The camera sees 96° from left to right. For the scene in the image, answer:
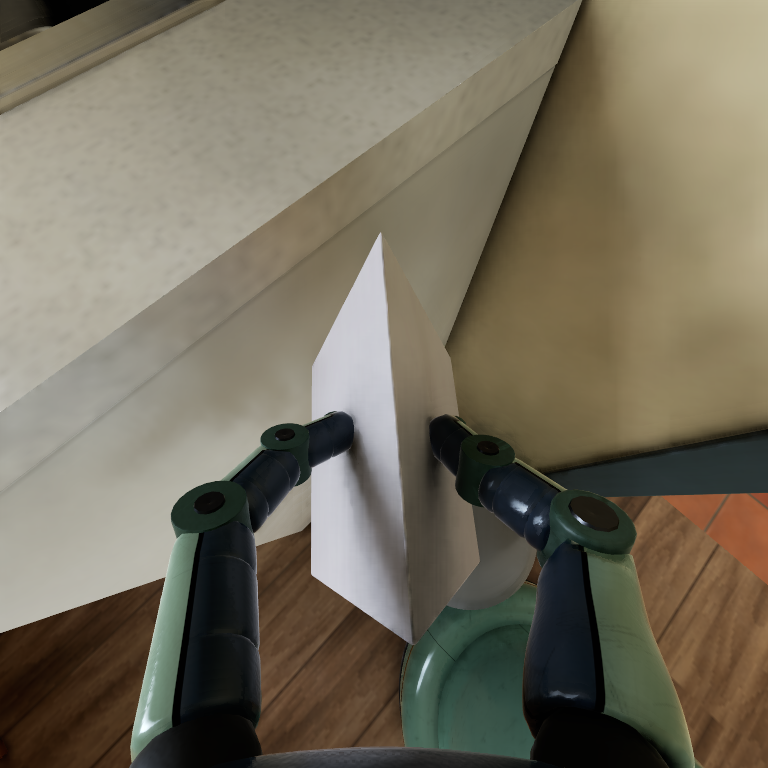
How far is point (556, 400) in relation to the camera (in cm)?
46.6

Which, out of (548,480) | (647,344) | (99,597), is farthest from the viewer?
(647,344)

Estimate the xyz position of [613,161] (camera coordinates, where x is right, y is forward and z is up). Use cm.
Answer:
(15.1, 22.8, 14.6)

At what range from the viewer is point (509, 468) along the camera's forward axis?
0.226ft

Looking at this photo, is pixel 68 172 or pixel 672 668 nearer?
pixel 68 172

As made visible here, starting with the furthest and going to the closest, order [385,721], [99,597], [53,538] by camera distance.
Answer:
[385,721]
[99,597]
[53,538]

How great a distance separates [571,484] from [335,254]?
57.8 cm

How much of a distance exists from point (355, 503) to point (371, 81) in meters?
0.186

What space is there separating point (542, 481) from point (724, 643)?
1280 millimetres

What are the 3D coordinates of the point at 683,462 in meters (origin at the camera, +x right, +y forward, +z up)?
(0.306, 0.355, -0.080)

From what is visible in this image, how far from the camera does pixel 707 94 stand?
17.7 cm

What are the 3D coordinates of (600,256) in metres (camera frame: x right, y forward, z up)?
(0.175, 0.280, 0.103)

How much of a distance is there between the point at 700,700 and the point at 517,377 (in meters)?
0.981

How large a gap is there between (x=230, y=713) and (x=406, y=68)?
0.739 feet

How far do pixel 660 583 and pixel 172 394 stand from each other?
120.0cm

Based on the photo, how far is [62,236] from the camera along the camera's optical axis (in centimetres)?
13.2

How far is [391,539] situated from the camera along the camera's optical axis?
62 mm

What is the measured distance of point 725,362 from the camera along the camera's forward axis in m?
0.265

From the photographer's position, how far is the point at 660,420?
13.96 inches

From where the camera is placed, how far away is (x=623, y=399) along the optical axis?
0.373 metres

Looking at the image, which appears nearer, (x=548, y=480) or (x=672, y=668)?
(x=548, y=480)

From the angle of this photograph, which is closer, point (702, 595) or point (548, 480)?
point (548, 480)

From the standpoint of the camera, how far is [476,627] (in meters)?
0.705
